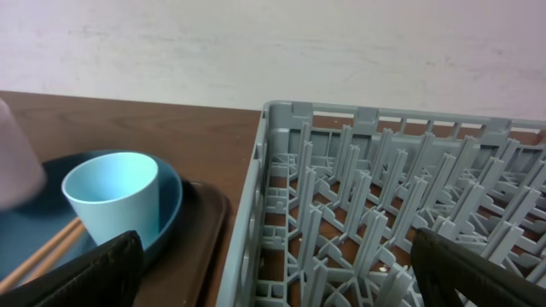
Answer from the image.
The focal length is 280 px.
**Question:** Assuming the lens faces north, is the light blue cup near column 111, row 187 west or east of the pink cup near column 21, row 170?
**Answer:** East.

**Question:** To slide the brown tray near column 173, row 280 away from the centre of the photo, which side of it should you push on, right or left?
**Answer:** Right.

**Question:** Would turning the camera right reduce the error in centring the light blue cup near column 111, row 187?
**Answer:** No.

